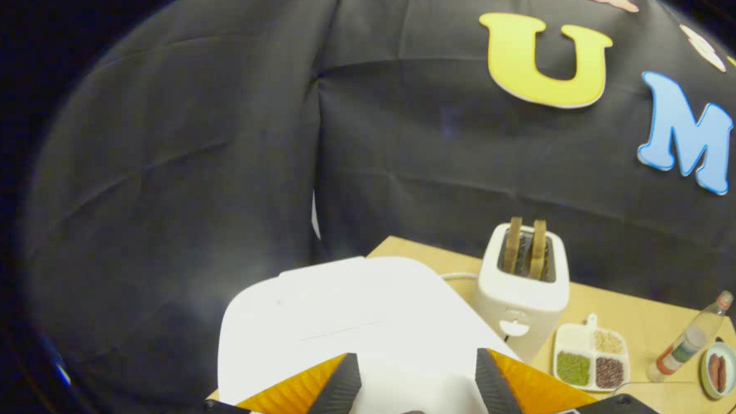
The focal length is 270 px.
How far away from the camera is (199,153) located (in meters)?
0.615

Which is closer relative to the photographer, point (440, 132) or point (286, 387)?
point (286, 387)

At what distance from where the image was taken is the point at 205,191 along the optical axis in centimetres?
65.2

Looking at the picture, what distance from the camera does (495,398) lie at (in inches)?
3.10

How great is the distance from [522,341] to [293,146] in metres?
0.846

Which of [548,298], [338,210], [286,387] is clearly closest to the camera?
[286,387]

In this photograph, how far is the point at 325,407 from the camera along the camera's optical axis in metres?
0.079

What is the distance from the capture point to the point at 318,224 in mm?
1056

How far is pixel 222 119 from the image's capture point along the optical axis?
0.638 m

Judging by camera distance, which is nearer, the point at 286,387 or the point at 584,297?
the point at 286,387

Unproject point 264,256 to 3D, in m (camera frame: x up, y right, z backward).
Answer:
(-0.174, -0.352, -0.821)

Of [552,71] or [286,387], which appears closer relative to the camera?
[286,387]

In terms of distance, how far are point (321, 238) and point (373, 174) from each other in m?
0.403

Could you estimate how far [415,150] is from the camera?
0.768m

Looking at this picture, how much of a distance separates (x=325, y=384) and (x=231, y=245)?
752 millimetres

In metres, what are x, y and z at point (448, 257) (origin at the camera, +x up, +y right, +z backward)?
(-0.172, 0.243, -0.756)

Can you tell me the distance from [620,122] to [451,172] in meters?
0.530

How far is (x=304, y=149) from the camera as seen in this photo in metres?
0.856

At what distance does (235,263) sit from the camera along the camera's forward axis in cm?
75.2

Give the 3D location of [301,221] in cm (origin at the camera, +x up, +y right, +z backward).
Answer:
(-5.4, -23.4, -90.5)

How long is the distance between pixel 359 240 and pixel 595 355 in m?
0.871

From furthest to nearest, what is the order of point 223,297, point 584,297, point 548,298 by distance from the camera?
point 223,297
point 584,297
point 548,298

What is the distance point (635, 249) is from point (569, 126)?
453mm
